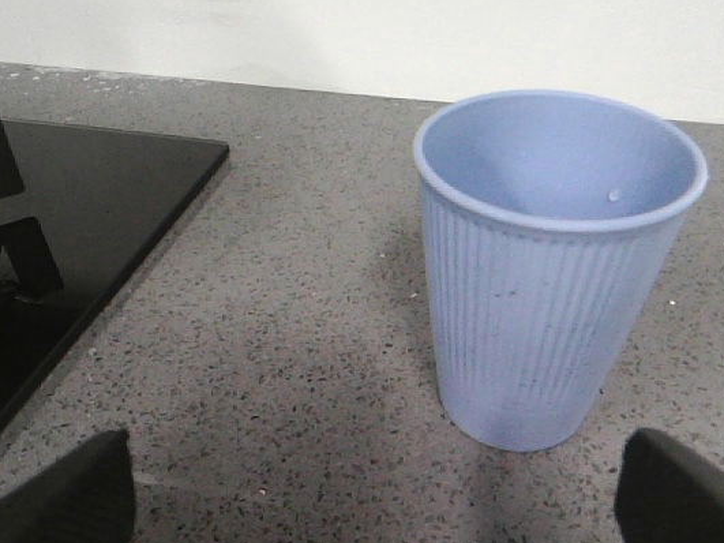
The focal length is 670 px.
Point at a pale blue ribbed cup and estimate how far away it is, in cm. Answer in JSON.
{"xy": [559, 195], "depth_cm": 23.5}
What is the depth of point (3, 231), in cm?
33.9
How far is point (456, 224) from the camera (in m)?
0.182
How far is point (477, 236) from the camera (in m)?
0.179
